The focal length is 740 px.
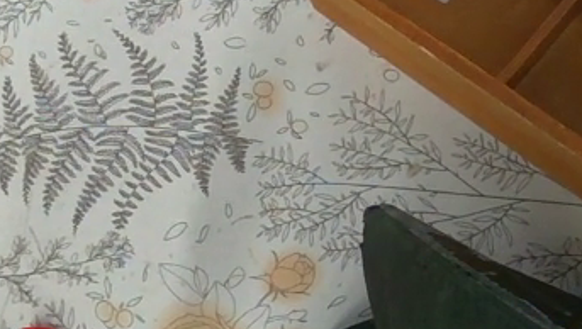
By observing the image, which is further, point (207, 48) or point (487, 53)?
point (207, 48)

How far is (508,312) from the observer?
95mm

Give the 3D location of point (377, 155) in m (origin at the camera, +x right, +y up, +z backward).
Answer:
(0.035, 0.004, -0.325)

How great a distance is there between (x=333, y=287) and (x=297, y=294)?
0.015 metres

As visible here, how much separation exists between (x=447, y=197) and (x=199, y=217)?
0.105 metres

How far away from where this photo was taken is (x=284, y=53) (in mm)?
340

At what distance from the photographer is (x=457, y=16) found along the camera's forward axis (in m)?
0.326

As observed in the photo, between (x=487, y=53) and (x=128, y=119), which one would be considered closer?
(x=487, y=53)

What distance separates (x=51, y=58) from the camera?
36.0 centimetres

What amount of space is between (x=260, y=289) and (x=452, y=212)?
85 mm

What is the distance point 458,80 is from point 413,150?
4.7cm

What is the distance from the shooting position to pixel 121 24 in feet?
1.169

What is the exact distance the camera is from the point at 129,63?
35.2 cm

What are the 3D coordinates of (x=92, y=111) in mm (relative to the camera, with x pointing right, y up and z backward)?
(-97, 26, -351)

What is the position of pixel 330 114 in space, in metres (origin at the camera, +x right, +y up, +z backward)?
(0.016, 0.022, -0.331)

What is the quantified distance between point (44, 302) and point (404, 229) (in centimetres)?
25.3

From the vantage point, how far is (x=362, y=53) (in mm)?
334

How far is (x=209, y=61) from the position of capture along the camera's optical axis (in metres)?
0.345

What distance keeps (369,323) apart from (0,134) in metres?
0.201

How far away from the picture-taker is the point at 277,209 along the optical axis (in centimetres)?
32.8
